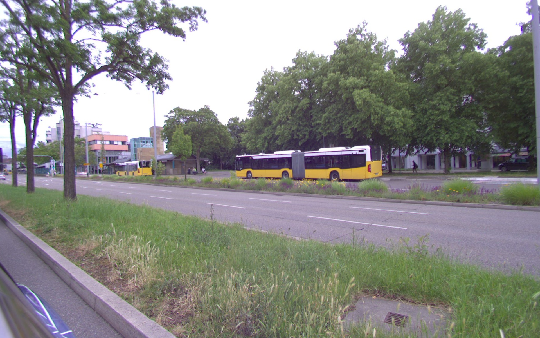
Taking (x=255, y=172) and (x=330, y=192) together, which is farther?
(x=255, y=172)

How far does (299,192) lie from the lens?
56.5 feet

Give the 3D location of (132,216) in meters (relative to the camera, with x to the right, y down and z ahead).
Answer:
(-3.62, 1.28, 7.63)

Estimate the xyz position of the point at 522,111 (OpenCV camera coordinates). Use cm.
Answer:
(2235, -476, 2443)

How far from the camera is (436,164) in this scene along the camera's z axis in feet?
166

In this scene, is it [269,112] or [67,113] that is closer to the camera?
[67,113]

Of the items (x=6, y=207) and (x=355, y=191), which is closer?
(x=6, y=207)

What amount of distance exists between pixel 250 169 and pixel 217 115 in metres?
21.3

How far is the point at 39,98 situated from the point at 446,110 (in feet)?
95.9

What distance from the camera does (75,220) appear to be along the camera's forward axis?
670cm

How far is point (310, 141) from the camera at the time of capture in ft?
111

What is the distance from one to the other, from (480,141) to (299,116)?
677 inches

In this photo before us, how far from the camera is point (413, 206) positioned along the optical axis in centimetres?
1115

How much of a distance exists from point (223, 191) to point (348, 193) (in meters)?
10.4

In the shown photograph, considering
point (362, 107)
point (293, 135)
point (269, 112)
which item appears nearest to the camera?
point (362, 107)

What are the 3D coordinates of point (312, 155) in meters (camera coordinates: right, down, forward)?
(4.50, -1.15, 27.11)

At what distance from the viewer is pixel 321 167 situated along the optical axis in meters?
26.5

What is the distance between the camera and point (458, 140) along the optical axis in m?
25.1

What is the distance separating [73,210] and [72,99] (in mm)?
5667

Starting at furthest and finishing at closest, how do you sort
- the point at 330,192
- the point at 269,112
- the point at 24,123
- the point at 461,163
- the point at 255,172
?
the point at 461,163
the point at 269,112
the point at 255,172
the point at 24,123
the point at 330,192

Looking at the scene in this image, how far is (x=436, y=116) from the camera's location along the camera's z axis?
25.0 metres

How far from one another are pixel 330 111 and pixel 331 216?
20.5 metres

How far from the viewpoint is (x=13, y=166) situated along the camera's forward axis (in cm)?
2328
